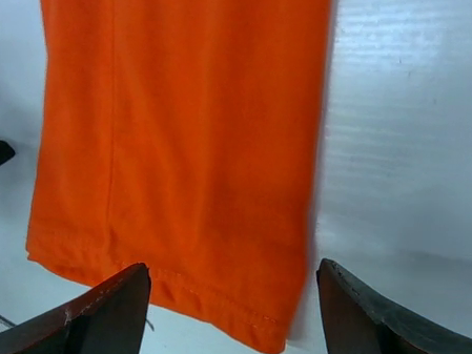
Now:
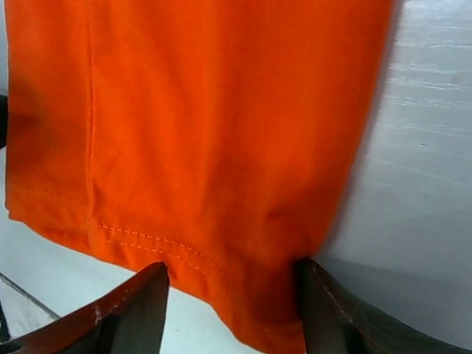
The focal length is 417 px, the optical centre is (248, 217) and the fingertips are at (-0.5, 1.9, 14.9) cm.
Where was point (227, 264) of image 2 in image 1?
[218, 283]
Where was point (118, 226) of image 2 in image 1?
[128, 262]
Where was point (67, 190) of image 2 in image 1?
[82, 235]
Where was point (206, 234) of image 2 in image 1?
[199, 263]
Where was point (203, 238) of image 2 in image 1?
[197, 267]
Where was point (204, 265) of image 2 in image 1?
[197, 287]
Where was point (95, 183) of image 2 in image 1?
[111, 229]
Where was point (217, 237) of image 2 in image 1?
[208, 265]
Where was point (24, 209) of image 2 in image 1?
[43, 251]
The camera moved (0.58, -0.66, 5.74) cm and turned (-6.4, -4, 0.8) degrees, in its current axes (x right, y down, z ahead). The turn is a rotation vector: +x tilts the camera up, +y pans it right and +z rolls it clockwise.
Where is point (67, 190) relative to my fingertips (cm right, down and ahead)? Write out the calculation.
In image 1: (82, 235)
Lens distortion: small
Without the rotation = (82, 235) rotated by (6.4, 4, -0.8) degrees = (115, 191)
Shift in x = 115 - 67 = 48 px
Pixels from centre = 115 - 248 = -133 px
Depth = (focal length * move right - pixels from centre * move ahead) / shift = (417 * 0.58 - (-133) * 5.74) / 48 = (241.86 - (-763.42)) / 48 = 1005.28 / 48 = 20.9 cm
Right of the camera = (x - centre x) * depth / focal length = (67 - 248) * 20.9 / 417 = -9.1 cm
Down from the camera = (y - centre y) * depth / focal length = (190 - 217) * 20.9 / 417 = -1.4 cm
From the fingertips = (right, down, depth) - fingertips = (-9.1, -1.4, 20.9) - (-0.5, 1.9, 14.9) = (-8.6, -3.3, 6.0) cm
Would the fingertips close on that exact spot? no
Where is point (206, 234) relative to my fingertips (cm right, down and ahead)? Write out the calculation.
In image 1: (199, 263)
Lens distortion: small
Without the rotation = (199, 263) rotated by (6.4, 4, -0.8) degrees = (229, 217)
Shift in x = 229 - 206 = 23 px
Pixels from centre = 229 - 248 = -19 px
Depth = (focal length * move right - pixels from centre * move ahead) / shift = (417 * 0.58 - (-19) * 5.74) / 23 = (241.86 - (-109.06)) / 23 = 350.92 / 23 = 15.3 cm
Right of the camera = (x - centre x) * depth / focal length = (206 - 248) * 15.3 / 417 = -1.5 cm
Down from the camera = (y - centre y) * depth / focal length = (234 - 217) * 15.3 / 417 = 0.6 cm
From the fingertips = (right, down, depth) - fingertips = (-1.5, 0.6, 15.3) - (-0.5, 1.9, 14.9) = (-1.0, -1.3, 0.4) cm
Would the fingertips close on that exact spot? maybe
